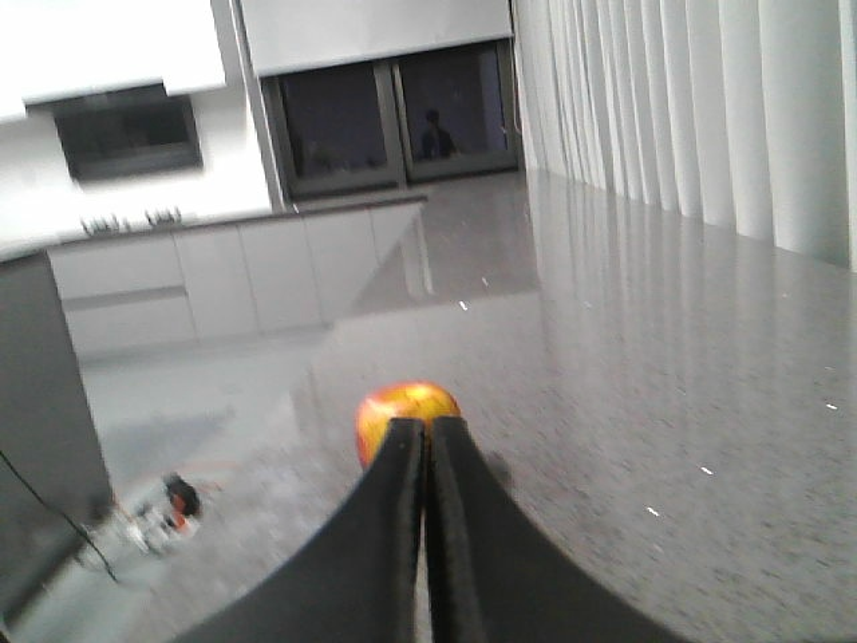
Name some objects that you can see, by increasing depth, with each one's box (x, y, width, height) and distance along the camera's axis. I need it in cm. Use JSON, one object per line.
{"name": "red and yellow apple", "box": [355, 380, 106, 89], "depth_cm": 42.1}
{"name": "white curtain", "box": [513, 0, 344, 269], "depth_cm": 109.8}

